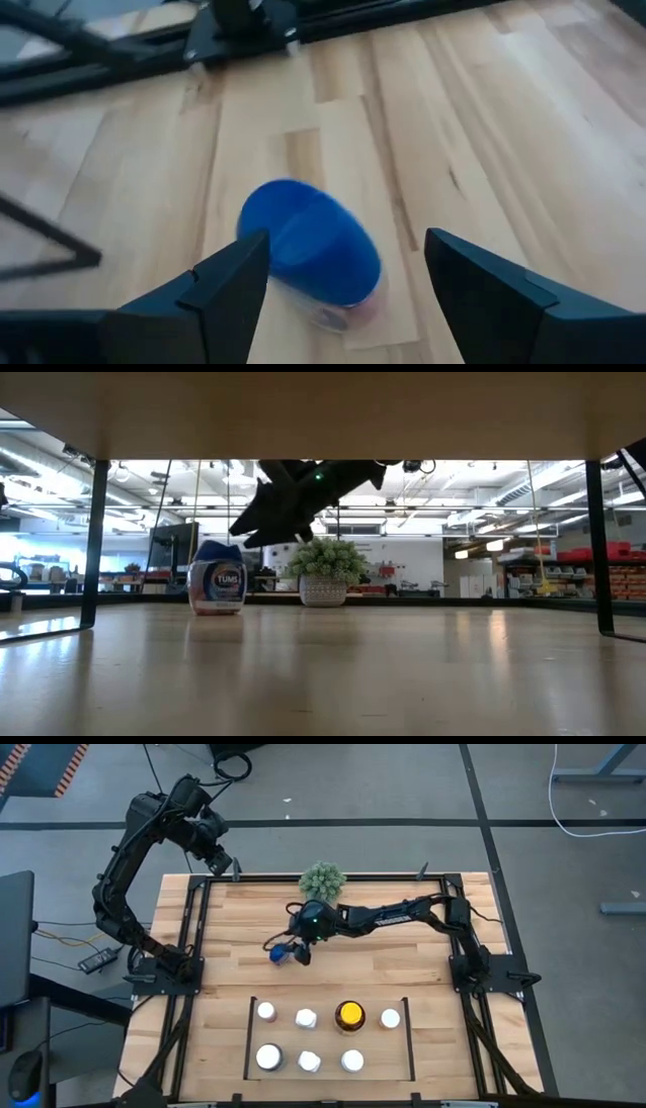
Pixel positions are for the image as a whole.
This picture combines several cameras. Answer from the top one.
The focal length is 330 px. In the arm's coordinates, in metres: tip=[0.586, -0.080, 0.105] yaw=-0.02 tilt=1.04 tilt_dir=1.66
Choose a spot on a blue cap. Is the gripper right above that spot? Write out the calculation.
Blue cap: pixel (307, 252)
Spot straight below the gripper: (358, 270)
Error right in the picture: about -0.018 m
Error up in the picture: about 0.003 m
Picture right, in the arm's axes = (cos(yaw), sin(yaw)) = (cos(-0.02), sin(-0.02)) = (1.000, -0.020)
Picture up, in the arm's axes = (-sin(yaw), cos(yaw)) = (0.020, 1.000)
Move = error right * picture right + error up * picture up = -0.018 * (1.000, -0.020) + 0.003 * (0.020, 1.000) = (-0.018, 0.003) m
New position = tip + move = (0.586, -0.080) + (-0.018, 0.003) = (0.568, -0.077) m
Length of the move = sqrt((-0.018)^2 + 0.003^2) = 0.018 m
Lined up (within 0.02 m)? 0.018 < 0.02, so yes
